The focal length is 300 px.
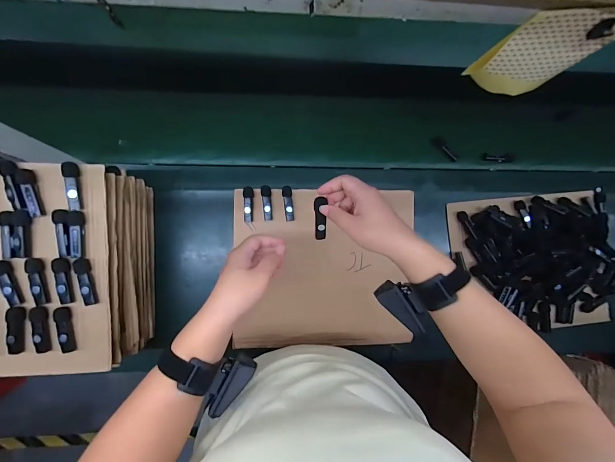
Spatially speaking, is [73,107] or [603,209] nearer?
[73,107]

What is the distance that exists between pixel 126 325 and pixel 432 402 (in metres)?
0.761

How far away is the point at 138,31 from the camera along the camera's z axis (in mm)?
636

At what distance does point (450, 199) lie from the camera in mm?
659

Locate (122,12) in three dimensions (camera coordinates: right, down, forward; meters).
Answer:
(-0.369, -0.433, 0.602)

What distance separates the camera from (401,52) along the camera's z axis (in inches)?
27.26

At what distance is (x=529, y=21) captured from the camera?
0.799ft

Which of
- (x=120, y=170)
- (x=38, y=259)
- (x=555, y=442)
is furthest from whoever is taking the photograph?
(x=120, y=170)

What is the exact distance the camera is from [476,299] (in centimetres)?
32.6

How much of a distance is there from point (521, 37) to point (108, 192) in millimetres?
524

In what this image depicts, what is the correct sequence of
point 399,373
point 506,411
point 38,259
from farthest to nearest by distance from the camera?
point 399,373, point 38,259, point 506,411

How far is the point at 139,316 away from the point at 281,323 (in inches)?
9.74

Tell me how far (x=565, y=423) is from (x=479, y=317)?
10.8 cm

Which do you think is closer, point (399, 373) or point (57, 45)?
point (57, 45)

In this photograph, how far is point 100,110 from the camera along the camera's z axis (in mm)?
584

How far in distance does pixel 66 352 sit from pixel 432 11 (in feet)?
1.933

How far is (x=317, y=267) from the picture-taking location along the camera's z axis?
59.2 centimetres

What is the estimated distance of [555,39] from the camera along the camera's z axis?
269 millimetres

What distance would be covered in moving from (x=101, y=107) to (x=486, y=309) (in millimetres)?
721

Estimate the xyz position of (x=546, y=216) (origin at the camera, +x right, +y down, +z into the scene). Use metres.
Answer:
(0.508, -0.030, 0.644)

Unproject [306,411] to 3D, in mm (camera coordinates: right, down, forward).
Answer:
(-1, 164, 275)

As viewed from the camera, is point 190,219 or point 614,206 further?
point 614,206

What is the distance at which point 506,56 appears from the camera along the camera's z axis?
0.287 metres
